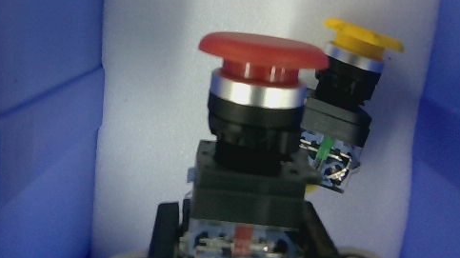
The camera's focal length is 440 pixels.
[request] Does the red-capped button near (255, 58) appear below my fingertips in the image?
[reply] No.
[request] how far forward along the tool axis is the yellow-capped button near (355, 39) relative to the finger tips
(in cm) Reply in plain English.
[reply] The axial distance from the jaws to the yellow-capped button near (355, 39) is 5.2 centimetres.
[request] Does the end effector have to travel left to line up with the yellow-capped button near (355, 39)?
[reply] no
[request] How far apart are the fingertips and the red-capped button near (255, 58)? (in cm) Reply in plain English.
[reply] Measured at the fingertips, my distance to the red-capped button near (255, 58) is 6.9 centimetres.
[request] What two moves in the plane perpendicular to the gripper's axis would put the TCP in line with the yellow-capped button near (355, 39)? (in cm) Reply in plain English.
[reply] The sideways and vertical offset from the gripper's axis to the yellow-capped button near (355, 39) is 5.9 centimetres right and 6.6 centimetres up.
